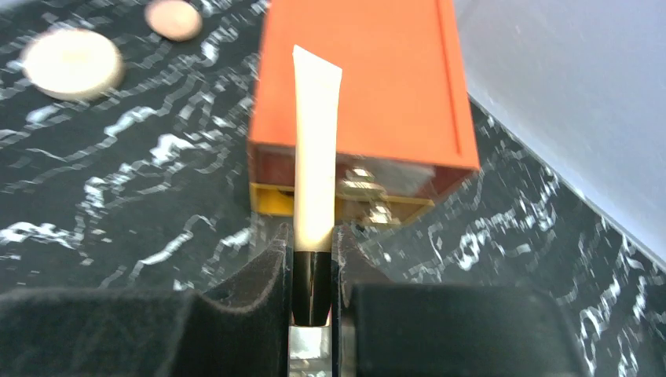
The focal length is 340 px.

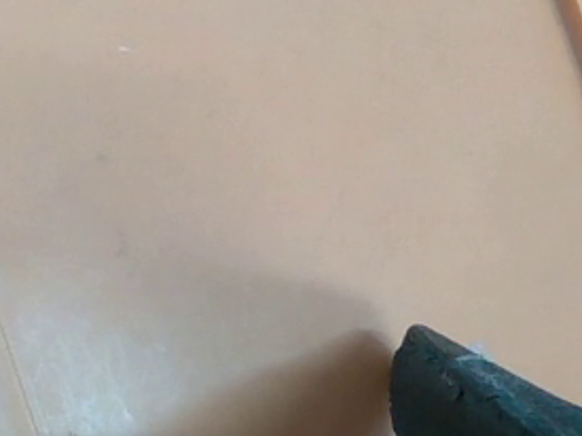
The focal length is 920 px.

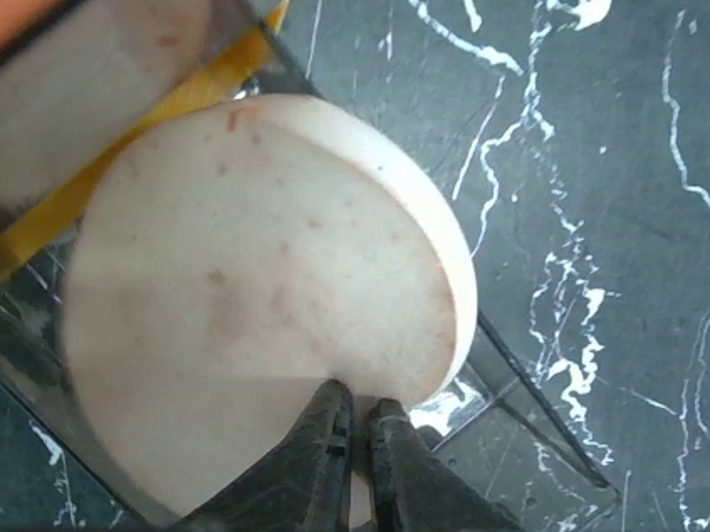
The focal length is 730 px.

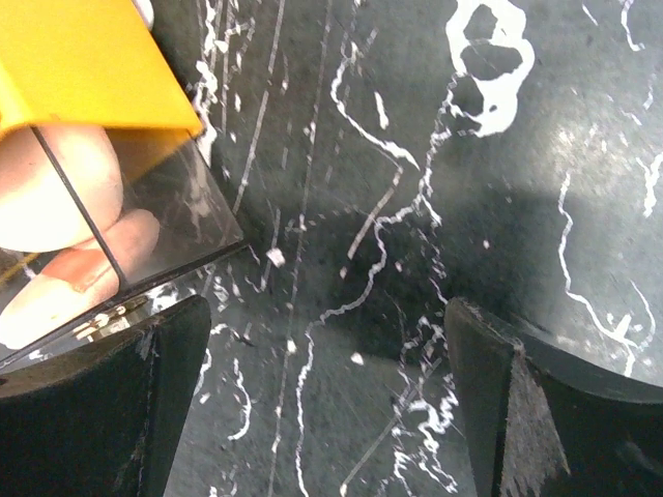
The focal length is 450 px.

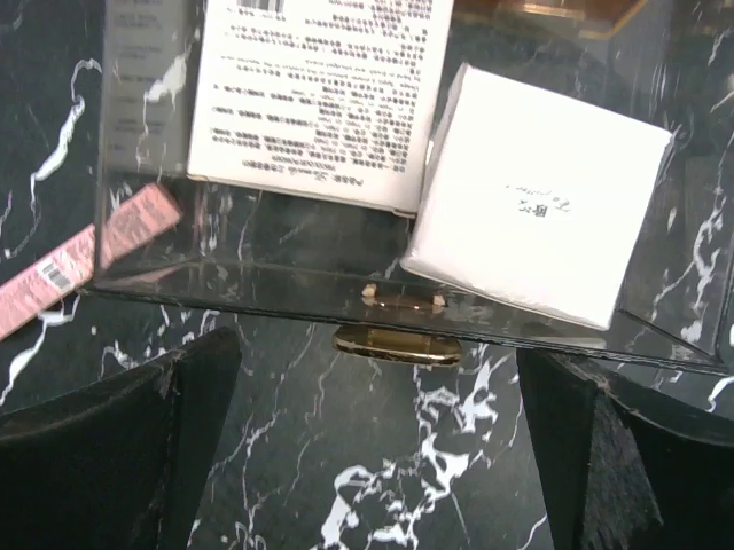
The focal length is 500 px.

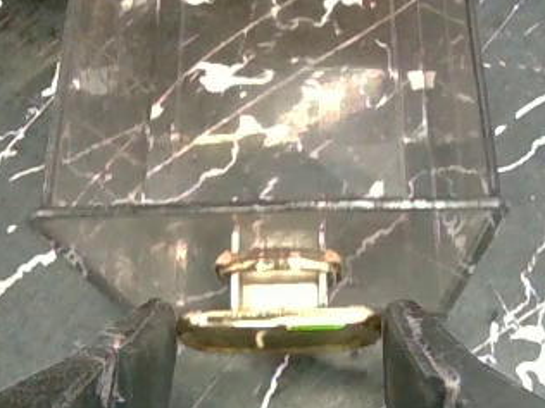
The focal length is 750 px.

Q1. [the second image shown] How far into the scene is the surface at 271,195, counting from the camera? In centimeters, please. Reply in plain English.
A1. I'd say 14.6 cm.

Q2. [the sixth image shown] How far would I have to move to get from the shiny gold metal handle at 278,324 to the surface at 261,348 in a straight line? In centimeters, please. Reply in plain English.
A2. Looks like 0.9 cm.

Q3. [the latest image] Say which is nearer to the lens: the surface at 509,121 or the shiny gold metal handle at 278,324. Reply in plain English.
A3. The shiny gold metal handle at 278,324 is closer.

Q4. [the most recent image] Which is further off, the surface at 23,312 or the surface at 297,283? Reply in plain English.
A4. The surface at 23,312 is the farther one.

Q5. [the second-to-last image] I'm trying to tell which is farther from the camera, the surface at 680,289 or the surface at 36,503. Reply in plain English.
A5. That would be the surface at 680,289.

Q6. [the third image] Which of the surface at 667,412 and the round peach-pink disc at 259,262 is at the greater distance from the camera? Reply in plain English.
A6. I think the surface at 667,412.

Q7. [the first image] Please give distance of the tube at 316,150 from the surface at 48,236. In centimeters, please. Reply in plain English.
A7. 30.2 cm or so.

